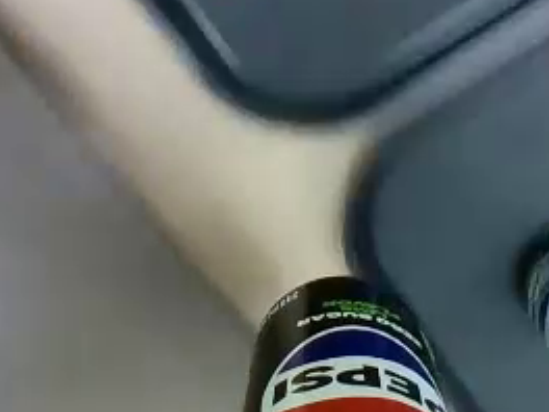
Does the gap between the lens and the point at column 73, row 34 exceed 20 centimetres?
Yes.

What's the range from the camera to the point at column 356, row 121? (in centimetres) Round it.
I'd say 32 centimetres.

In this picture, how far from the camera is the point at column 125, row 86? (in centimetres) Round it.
Roughly 33 centimetres.

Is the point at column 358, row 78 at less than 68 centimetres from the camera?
Yes.

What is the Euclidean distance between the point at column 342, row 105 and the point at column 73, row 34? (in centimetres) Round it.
~12 centimetres

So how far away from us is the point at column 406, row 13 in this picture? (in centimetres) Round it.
Close to 31 centimetres.

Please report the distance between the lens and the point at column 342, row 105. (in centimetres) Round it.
About 32 centimetres from the camera.

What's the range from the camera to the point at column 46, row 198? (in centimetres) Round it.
The depth is 34 centimetres.

